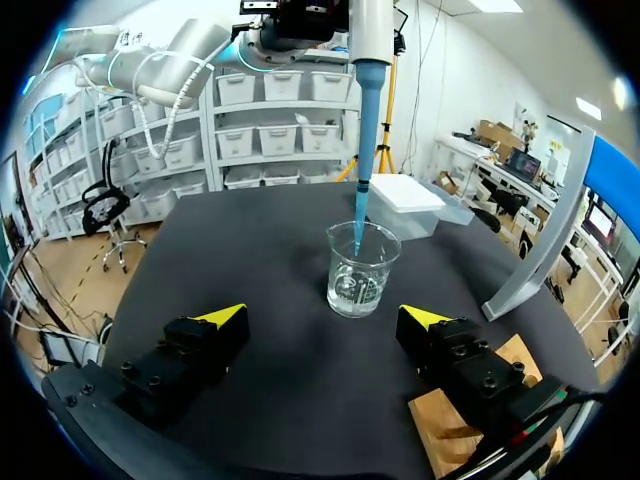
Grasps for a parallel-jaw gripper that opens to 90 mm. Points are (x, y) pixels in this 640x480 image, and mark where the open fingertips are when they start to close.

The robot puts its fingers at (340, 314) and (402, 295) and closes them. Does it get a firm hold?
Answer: No

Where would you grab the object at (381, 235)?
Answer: [[340, 210], [379, 218]]

